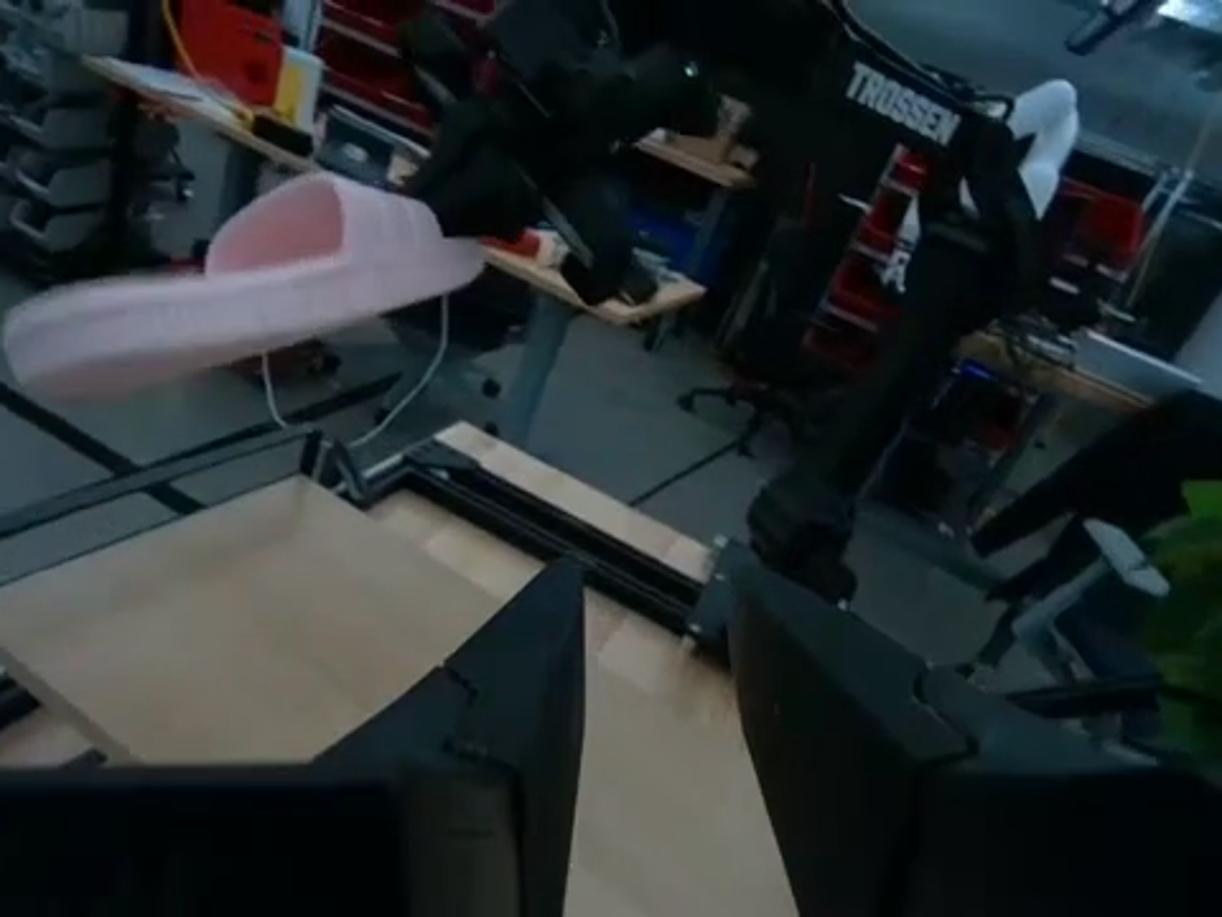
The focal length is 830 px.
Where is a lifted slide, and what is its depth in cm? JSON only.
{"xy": [248, 276], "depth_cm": 33.3}
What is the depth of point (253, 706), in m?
0.34
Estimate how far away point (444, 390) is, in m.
3.25
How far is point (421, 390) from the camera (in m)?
3.16
